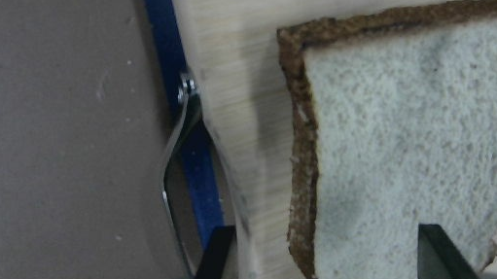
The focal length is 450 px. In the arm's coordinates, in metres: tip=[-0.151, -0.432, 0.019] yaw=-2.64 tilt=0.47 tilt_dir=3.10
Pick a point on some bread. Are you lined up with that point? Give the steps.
Bread: at (417, 100)
Where the gripper would land: (326, 246)
Offset right in the picture: about 0.031 m
Offset up in the picture: about 0.051 m
Picture right, in the arm's axes = (cos(yaw), sin(yaw)) = (cos(-2.64), sin(-2.64)) = (-0.877, -0.481)
Picture up, in the arm's axes = (-sin(yaw), cos(yaw)) = (0.481, -0.877)
Move = offset right * picture right + offset up * picture up = 0.031 * (-0.877, -0.481) + 0.051 * (0.481, -0.877) = (-0.003, -0.060) m
Goal = tip + move = (-0.151, -0.432) + (-0.003, -0.060) = (-0.154, -0.492) m
Distance to move = sqrt((-0.003)^2 + (-0.060)^2) = 0.060 m
Lined up (within 0.02 m)? 0.060 >= 0.02, so no
